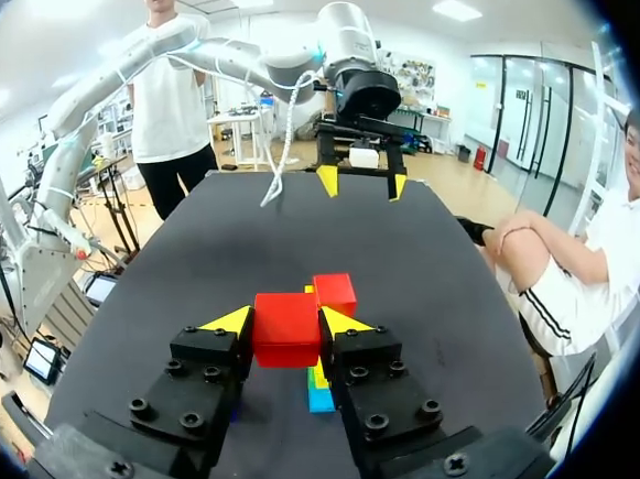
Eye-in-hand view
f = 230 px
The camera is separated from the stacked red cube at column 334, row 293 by 17.3 cm.
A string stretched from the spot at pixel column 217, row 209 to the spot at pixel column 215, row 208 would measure 0.8 cm.
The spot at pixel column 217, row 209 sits 48.0 cm from the camera.
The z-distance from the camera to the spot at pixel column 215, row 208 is 48.2 cm.
